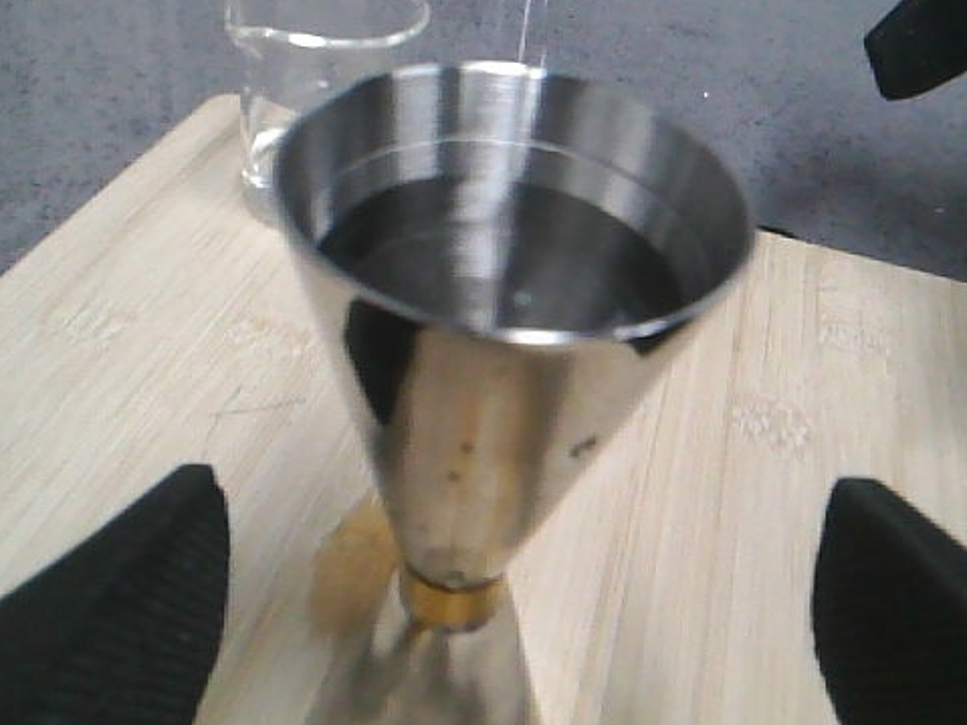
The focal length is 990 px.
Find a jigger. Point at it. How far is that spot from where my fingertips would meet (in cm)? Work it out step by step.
Where the fingertips would meet: pixel (528, 539), depth ≈ 11.6 cm
Jigger: pixel (515, 241), depth ≈ 12.1 cm
Ahead = object depth - fingertip depth = 12.1 - 11.6 = 0.5 cm
Right of the fingertips ≈ -0.2 cm
Down from the fingertips ≈ -3.5 cm
Straight-line distance = √(ahead² + right² + down²) = √(0.5² + (-0.2)² + (-3.5)²) = 3.5 cm
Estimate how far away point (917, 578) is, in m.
0.092
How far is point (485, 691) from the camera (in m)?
0.154
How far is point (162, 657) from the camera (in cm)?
9.4
